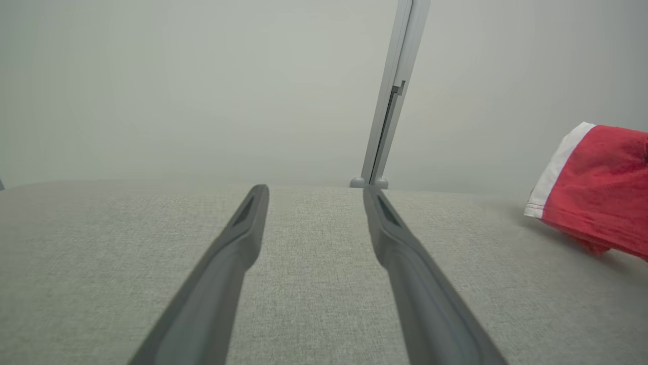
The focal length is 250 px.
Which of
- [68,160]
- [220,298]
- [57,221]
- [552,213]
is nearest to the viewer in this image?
[220,298]

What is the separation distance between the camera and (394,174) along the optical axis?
707mm

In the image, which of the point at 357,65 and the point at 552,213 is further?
the point at 357,65

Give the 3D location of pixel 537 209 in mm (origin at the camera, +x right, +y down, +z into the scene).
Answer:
(289, 48, 330)

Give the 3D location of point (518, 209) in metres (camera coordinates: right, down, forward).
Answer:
(0.305, 0.056, 0.383)

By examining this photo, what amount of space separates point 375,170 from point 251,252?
0.643 metres

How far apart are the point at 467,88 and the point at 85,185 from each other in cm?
77.0

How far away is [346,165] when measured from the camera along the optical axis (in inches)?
26.39

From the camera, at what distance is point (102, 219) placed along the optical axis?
0.255 meters

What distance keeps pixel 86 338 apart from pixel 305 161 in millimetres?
531

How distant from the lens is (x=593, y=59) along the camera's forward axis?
60.2 centimetres

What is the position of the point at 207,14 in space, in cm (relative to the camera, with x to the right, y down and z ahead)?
(-23.4, -31.7, 48.6)

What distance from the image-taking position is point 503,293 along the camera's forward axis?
22.0cm

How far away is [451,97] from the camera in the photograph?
0.617 meters

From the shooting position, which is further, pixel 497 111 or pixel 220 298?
pixel 497 111

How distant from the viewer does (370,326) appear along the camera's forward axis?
0.591 feet

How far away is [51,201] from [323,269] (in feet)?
1.101

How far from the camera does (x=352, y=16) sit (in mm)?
514

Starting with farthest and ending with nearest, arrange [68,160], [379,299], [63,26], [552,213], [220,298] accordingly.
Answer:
1. [68,160]
2. [63,26]
3. [552,213]
4. [379,299]
5. [220,298]

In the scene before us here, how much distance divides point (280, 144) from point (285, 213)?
1.152 ft

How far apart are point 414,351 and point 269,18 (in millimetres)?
585

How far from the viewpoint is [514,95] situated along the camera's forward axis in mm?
629

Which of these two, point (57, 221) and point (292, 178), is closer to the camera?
point (57, 221)
